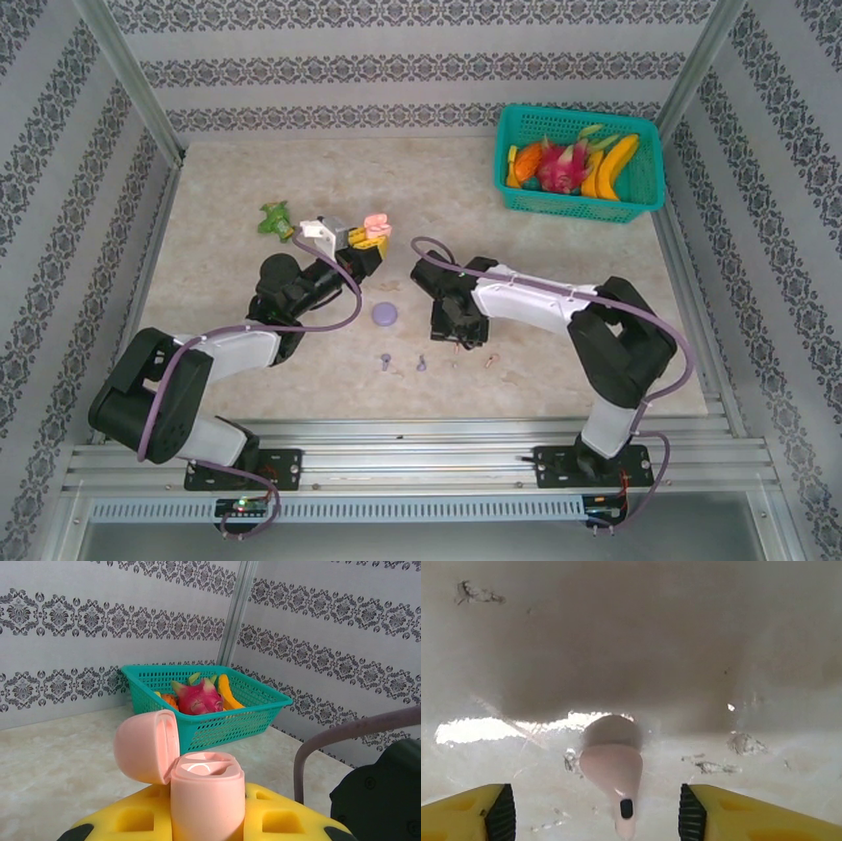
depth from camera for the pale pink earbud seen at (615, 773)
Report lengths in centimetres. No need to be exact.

11

